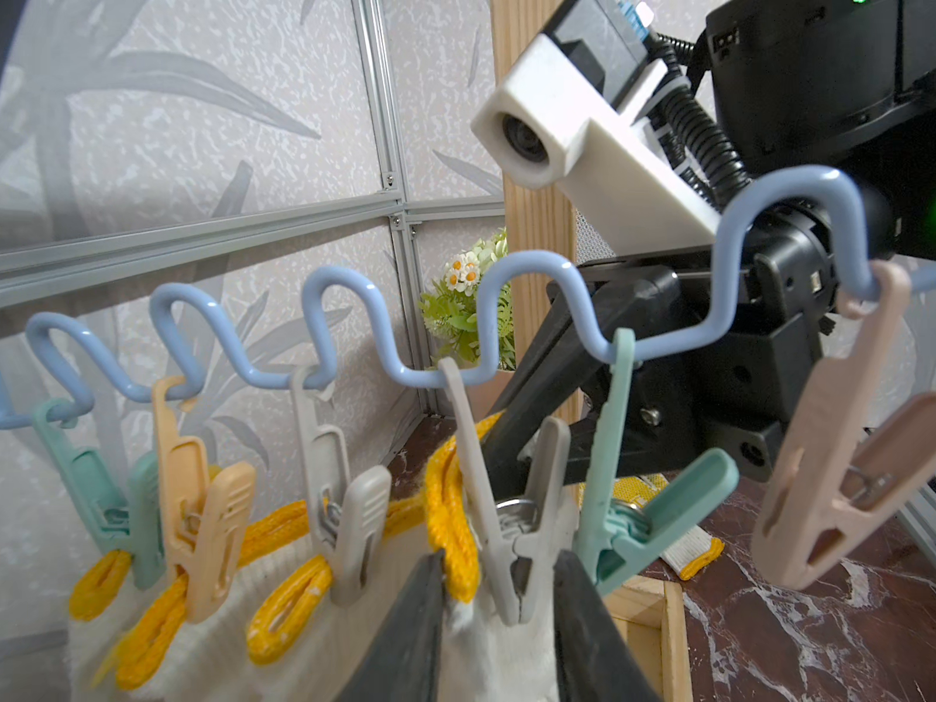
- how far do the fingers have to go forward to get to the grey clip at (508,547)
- 1.2 cm
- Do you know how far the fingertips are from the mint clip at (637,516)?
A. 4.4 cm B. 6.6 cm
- A. 4.4 cm
